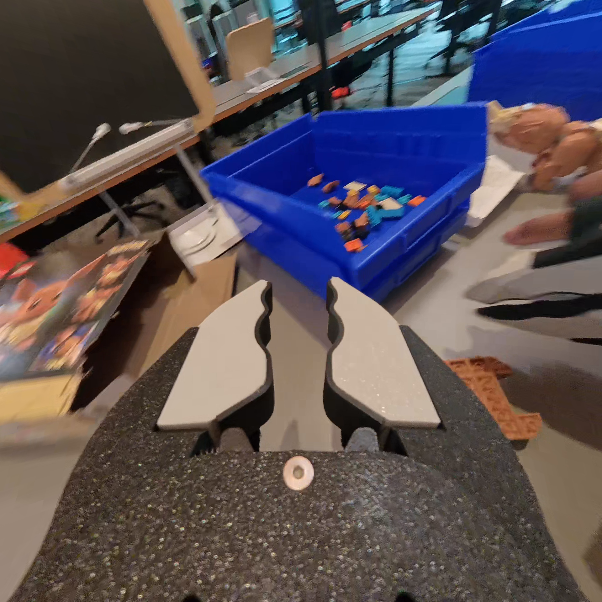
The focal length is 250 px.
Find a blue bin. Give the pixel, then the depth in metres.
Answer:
(293, 247), 0.280 metres

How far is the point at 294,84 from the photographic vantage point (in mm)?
1783

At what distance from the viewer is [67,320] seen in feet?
0.949

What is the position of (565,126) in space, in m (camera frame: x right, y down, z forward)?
(0.333, -0.220, 0.318)

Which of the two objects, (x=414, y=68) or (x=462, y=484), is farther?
(x=414, y=68)

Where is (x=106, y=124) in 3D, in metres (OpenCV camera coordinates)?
(-0.280, -0.253, 0.363)

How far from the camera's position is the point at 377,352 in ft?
0.271

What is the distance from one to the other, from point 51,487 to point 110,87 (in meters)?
0.501

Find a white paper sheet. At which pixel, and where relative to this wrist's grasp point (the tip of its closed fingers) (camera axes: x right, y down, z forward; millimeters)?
[495, 189], offset (262, -141, 195)

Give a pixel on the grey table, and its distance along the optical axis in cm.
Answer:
(430, 329), 27.5 cm

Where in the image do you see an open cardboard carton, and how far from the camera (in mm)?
[202, 293], 384 mm

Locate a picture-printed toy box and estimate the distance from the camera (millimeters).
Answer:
(65, 309), 304 millimeters

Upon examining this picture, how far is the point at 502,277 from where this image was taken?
17.4 cm

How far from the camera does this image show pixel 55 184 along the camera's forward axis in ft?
1.158

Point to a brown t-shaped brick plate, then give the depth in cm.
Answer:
[488, 391], 20.6 cm

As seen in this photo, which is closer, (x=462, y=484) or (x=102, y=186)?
(x=462, y=484)

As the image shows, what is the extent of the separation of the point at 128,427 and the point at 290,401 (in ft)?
0.695

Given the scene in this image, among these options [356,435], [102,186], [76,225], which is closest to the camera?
[356,435]

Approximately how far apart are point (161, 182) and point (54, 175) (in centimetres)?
130.0

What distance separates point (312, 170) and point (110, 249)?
35.8 centimetres

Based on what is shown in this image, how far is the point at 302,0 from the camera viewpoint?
226.6cm

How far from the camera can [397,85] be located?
3.314 metres

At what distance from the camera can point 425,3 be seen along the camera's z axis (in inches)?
118.71
